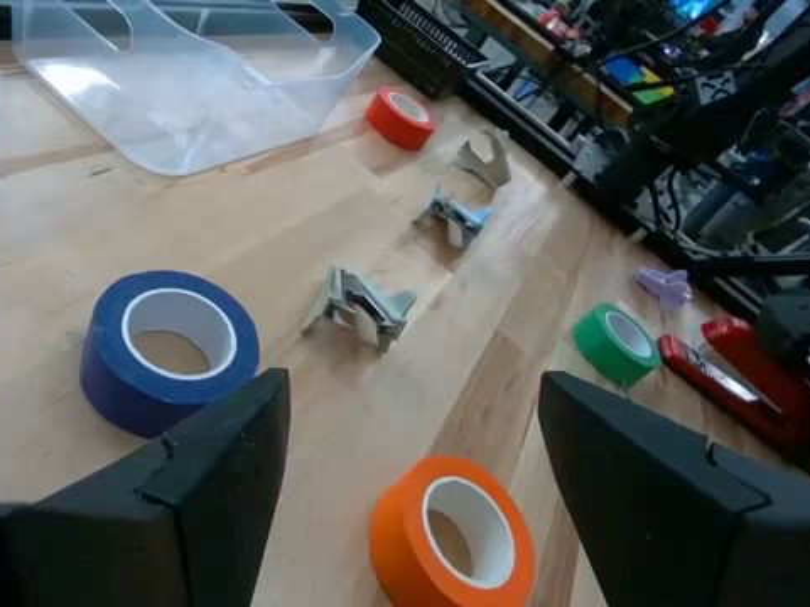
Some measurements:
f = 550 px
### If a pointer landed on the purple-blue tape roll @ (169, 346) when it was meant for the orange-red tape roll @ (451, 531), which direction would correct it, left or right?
right

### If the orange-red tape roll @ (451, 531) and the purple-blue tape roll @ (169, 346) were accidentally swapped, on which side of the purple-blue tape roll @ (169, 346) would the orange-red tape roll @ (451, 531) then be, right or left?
left

